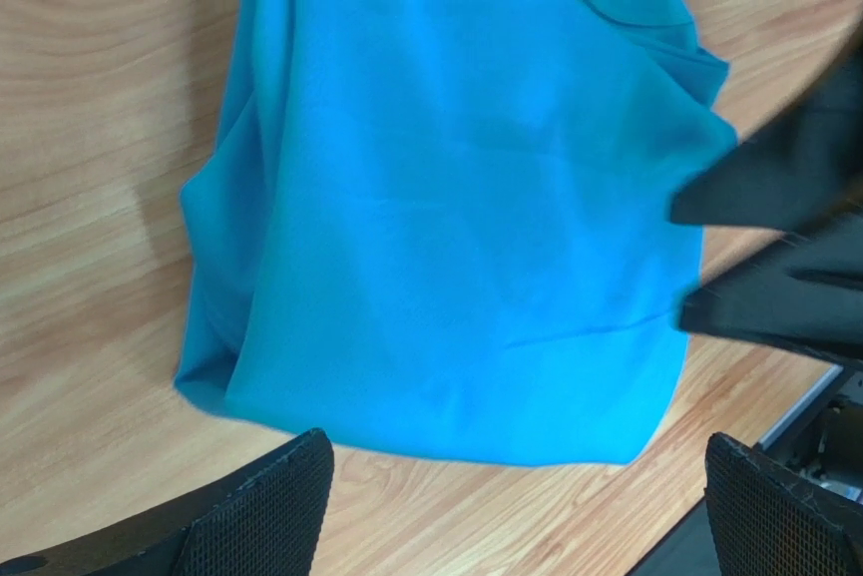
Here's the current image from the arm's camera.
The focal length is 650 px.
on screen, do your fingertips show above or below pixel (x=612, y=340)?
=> below
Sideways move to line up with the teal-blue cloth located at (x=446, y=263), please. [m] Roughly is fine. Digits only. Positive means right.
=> -0.03
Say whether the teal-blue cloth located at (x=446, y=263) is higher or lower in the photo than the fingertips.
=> higher
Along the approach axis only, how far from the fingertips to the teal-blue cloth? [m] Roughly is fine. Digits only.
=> 0.10
